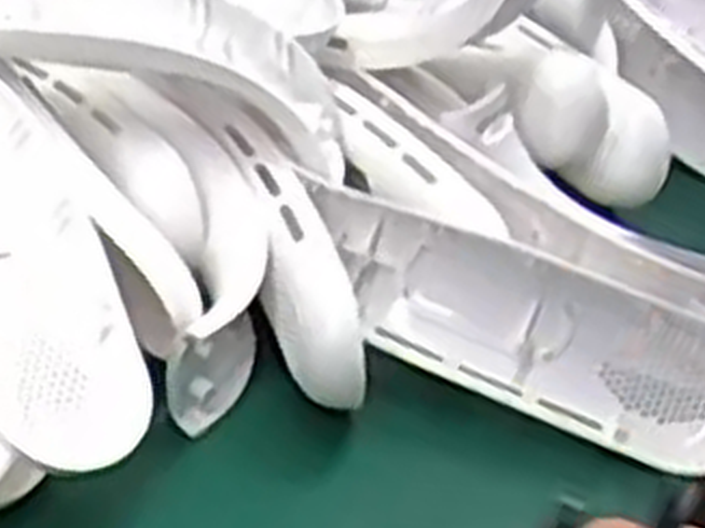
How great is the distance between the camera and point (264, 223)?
48.9cm

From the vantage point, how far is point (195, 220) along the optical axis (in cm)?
48.4

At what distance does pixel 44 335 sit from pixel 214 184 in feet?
0.32

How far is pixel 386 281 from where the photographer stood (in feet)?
1.62

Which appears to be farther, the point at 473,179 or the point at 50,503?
the point at 473,179

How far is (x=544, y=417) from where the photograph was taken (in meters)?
0.48

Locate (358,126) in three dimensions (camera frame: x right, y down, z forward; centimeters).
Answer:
(0.2, -5.4, 54.8)

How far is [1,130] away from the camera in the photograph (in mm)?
467

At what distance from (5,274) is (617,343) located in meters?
0.21

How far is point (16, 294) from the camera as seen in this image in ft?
1.42

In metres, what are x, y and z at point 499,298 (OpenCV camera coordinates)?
(0.050, 0.012, 0.490)

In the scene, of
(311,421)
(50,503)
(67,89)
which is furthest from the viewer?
(67,89)

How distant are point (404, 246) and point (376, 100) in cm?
9.0

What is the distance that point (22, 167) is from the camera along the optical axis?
460 mm

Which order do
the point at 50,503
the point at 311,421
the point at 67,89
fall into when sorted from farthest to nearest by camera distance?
the point at 67,89 > the point at 311,421 > the point at 50,503

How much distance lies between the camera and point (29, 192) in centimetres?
45.2

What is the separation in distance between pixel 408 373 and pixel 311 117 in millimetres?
114

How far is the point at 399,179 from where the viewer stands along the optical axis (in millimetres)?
526

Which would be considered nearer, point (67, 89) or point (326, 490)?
point (326, 490)

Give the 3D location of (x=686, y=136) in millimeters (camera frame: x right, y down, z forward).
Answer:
(155, -59, 662)

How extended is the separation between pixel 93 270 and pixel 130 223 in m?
0.03

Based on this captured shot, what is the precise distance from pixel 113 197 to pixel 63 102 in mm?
78

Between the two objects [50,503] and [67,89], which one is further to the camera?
[67,89]
